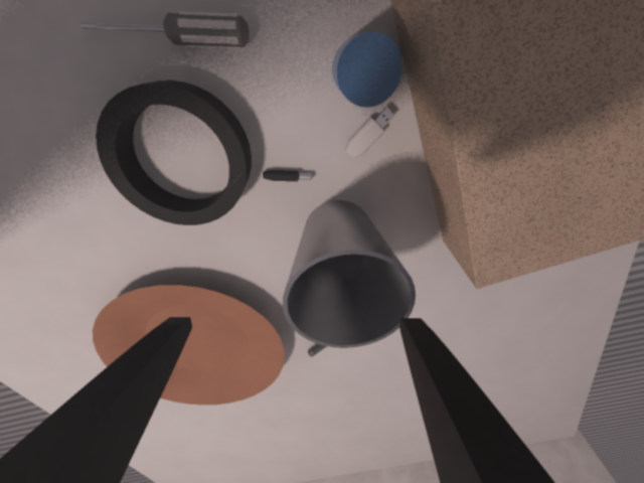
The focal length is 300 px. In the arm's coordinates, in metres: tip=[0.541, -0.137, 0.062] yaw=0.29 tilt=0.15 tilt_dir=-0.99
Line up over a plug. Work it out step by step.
Plug: pixel (286, 175)
Spot straight below the gripper: (303, 169)
Offset right in the picture ≈ -0.014 m
Offset up in the picture ≈ -0.002 m
Picture right, in the arm's axes = (cos(yaw), sin(yaw)) = (cos(0.29), sin(0.29)) = (0.958, 0.286)
Picture up, in the arm's axes = (-sin(yaw), cos(yaw)) = (-0.286, 0.958)
Move = offset right * picture right + offset up * picture up = -0.014 * (0.958, 0.286) + (-0.002) * (-0.286, 0.958) = (-0.013, -0.006) m
Target = tip + move = (0.541, -0.137) + (-0.013, -0.006) = (0.528, -0.143) m
Distance to move = sqrt((-0.013)^2 + (-0.006)^2) = 0.014 m
Already lined up (within 0.02 m)? 0.014 < 0.02, so yes
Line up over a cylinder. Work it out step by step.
Cylinder: pixel (367, 68)
Spot straight below the gripper: (303, 169)
Offset right in the picture ≈ 0.039 m
Offset up in the picture ≈ 0.071 m
Picture right, in the arm's axes = (cos(yaw), sin(yaw)) = (cos(0.29), sin(0.29)) = (0.958, 0.286)
Picture up, in the arm's axes = (-sin(yaw), cos(yaw)) = (-0.286, 0.958)
Move = offset right * picture right + offset up * picture up = 0.039 * (0.958, 0.286) + 0.071 * (-0.286, 0.958) = (0.017, 0.079) m
Target = tip + move = (0.541, -0.137) + (0.017, 0.079) = (0.558, -0.058) m
Distance to move = sqrt(0.017^2 + 0.079^2) = 0.081 m
Already lined up (within 0.02 m)? 0.081 >= 0.02, so no
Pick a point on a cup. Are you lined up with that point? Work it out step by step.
Cup: pixel (345, 283)
Spot straight below the gripper: (303, 169)
Offset right in the picture ≈ 0.033 m
Offset up in the picture ≈ -0.088 m
Picture right, in the arm's axes = (cos(yaw), sin(yaw)) = (cos(0.29), sin(0.29)) = (0.958, 0.286)
Picture up, in the arm's axes = (-sin(yaw), cos(yaw)) = (-0.286, 0.958)
Move = offset right * picture right + offset up * picture up = 0.033 * (0.958, 0.286) + (-0.088) * (-0.286, 0.958) = (0.057, -0.075) m
Target = tip + move = (0.541, -0.137) + (0.057, -0.075) = (0.598, -0.212) m
Distance to move = sqrt(0.057^2 + (-0.075)^2) = 0.094 m
Lined up (within 0.02 m)? 0.094 >= 0.02, so no
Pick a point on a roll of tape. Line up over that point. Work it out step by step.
Roll of tape: pixel (131, 169)
Spot straight below the gripper: (303, 169)
Offset right in the picture ≈ -0.128 m
Offset up in the picture ≈ 0.006 m
Picture right, in the arm's axes = (cos(yaw), sin(yaw)) = (cos(0.29), sin(0.29)) = (0.958, 0.286)
Picture up, in the arm's axes = (-sin(yaw), cos(yaw)) = (-0.286, 0.958)
Move = offset right * picture right + offset up * picture up = -0.128 * (0.958, 0.286) + 0.006 * (-0.286, 0.958) = (-0.124, -0.031) m
Target = tip + move = (0.541, -0.137) + (-0.124, -0.031) = (0.417, -0.168) m
Distance to move = sqrt((-0.124)^2 + (-0.031)^2) = 0.128 m
Already lined up (within 0.02 m)? 0.128 >= 0.02, so no
